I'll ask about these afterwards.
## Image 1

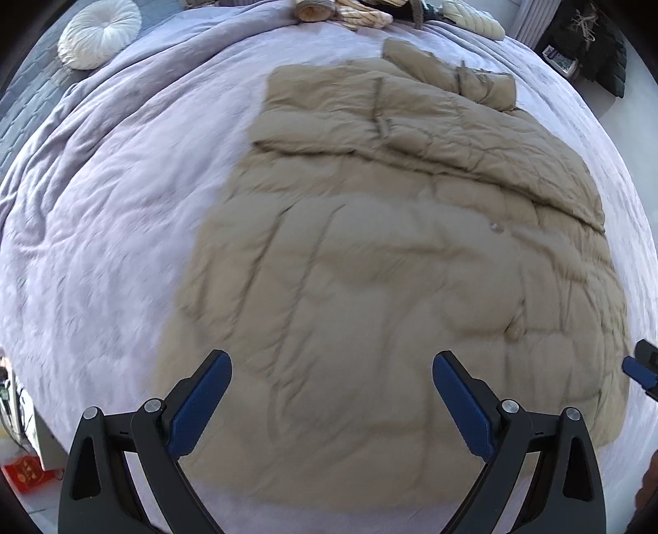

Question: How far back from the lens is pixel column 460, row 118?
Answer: 223 mm

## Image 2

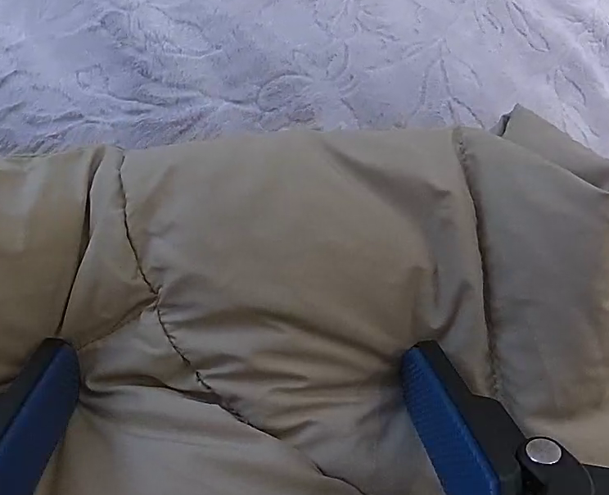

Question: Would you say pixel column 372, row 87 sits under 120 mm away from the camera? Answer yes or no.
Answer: No

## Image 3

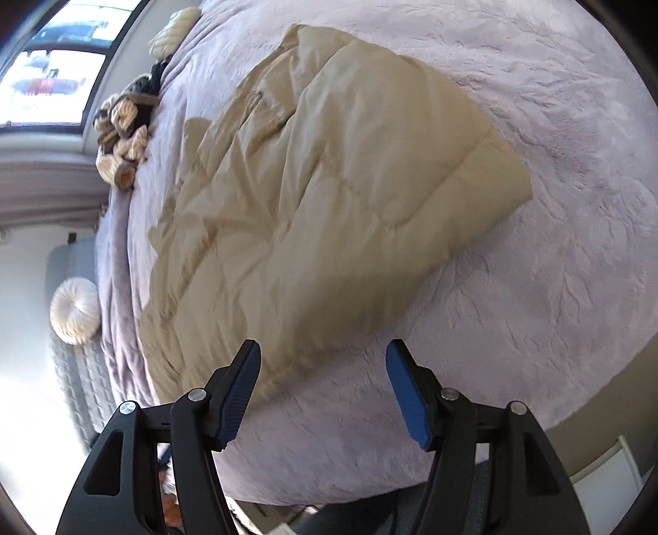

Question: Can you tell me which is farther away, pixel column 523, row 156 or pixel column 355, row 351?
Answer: Pixel column 355, row 351

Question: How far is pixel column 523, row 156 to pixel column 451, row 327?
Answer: 123 mm

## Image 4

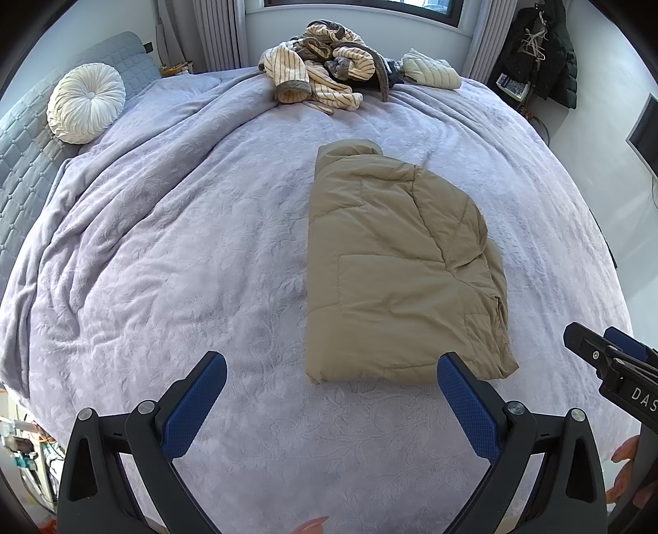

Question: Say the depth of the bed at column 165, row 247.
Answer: 418 mm

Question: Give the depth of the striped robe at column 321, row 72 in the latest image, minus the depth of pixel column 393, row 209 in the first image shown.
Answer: 445 mm

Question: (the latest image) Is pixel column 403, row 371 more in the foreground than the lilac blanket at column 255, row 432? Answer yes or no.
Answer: Yes

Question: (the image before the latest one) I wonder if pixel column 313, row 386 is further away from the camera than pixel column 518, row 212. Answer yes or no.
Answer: Yes

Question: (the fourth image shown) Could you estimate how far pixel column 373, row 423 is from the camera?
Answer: 289 mm

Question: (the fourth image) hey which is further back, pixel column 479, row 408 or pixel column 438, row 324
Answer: Pixel column 438, row 324

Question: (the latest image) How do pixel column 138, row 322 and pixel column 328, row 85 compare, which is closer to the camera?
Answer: Pixel column 138, row 322

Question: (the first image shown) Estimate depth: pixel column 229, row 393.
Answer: 143 mm

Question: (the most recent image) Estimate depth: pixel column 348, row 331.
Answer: 254 mm

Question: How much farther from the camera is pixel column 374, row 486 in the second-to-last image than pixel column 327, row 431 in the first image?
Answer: 42 mm

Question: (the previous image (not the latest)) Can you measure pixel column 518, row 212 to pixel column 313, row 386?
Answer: 215 mm

